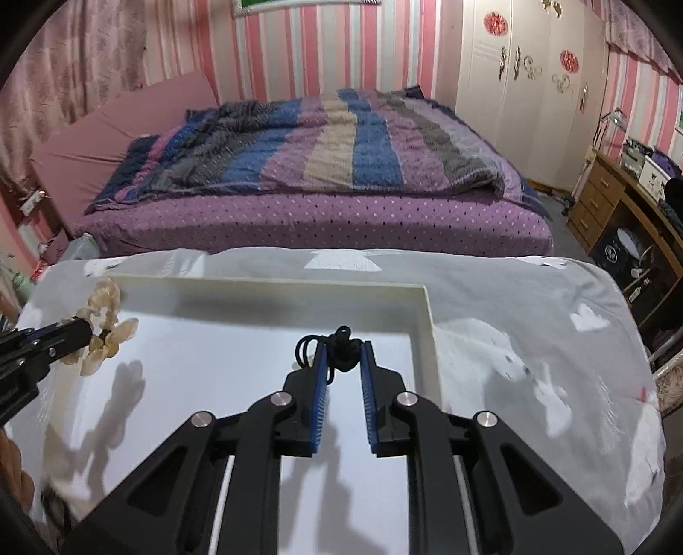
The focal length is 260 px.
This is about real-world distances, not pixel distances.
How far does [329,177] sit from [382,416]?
0.83 meters

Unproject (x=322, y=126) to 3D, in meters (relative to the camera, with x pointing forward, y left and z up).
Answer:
(1.158, 0.096, 0.776)

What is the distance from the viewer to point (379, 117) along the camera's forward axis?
4.097 feet

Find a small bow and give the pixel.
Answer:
(342, 350)

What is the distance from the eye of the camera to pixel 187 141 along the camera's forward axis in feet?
3.64

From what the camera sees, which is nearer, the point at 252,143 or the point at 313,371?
the point at 313,371

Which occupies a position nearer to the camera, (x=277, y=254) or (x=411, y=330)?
(x=411, y=330)

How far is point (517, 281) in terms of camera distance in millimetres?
233

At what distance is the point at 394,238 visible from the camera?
2.591 feet

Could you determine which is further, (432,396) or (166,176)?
(166,176)

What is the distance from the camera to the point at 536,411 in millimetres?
146

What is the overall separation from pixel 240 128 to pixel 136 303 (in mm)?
1358

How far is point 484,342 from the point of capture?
7.48 inches

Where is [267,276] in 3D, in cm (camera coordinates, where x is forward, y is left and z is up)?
(23.8, 6.9, 0.4)

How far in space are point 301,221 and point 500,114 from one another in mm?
1921

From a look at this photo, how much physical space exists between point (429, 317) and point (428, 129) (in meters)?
1.30

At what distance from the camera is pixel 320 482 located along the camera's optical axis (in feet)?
0.43

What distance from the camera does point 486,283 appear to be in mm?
231
